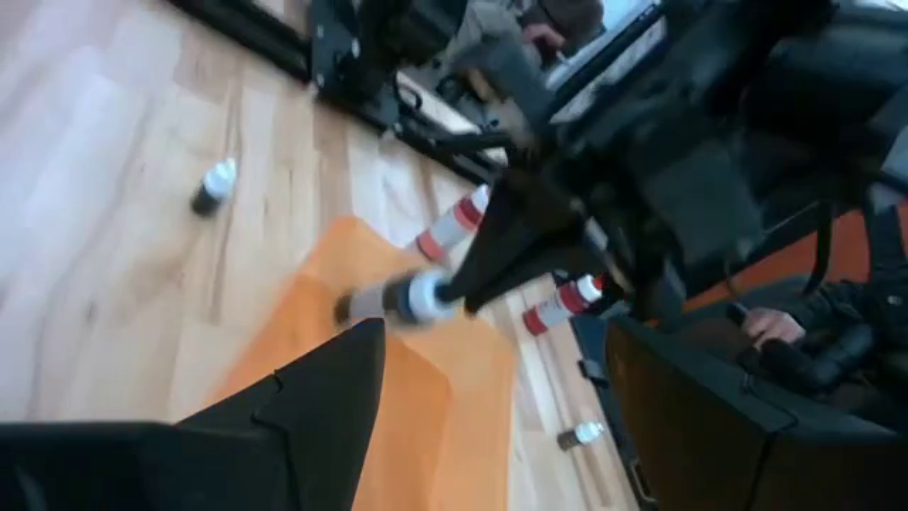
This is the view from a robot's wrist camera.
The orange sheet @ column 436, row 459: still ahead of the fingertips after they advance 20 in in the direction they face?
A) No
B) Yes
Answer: A)
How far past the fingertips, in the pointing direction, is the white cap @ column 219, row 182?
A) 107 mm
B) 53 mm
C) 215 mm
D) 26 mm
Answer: C)
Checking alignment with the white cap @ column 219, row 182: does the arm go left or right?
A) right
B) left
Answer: B)
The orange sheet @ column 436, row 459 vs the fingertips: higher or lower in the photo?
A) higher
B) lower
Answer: B)
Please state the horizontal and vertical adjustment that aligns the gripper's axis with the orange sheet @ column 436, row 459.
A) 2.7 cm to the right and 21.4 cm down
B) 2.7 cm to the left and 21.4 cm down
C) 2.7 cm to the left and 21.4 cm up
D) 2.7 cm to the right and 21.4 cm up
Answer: B)
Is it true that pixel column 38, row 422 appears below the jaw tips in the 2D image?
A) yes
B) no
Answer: A)
